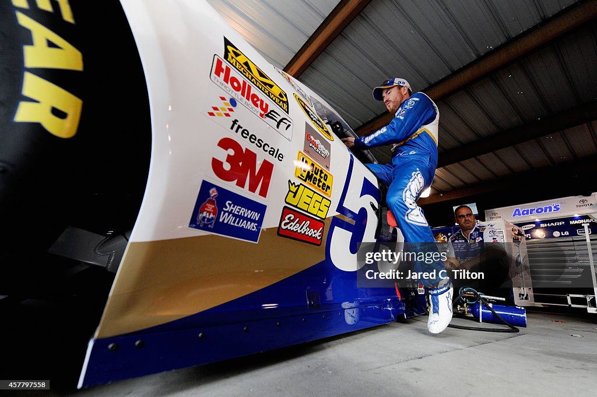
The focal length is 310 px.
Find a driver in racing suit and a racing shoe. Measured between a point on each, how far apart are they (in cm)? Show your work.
Driver in racing suit: pixel (412, 179), depth ≈ 175.9 cm
Racing shoe: pixel (440, 308), depth ≈ 166.6 cm
Difference across the image ≈ 71.1 cm
Depth difference = 175.9 - 166.6 = 9.3 cm
Distance = √(difference across the image² + depth difference²) = √(71.1² + 9.3²) = 71.7 cm
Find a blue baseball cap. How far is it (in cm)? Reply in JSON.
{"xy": [389, 84], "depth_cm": 211.6}
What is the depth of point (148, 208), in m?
0.843
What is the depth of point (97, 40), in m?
0.883
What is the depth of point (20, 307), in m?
0.889
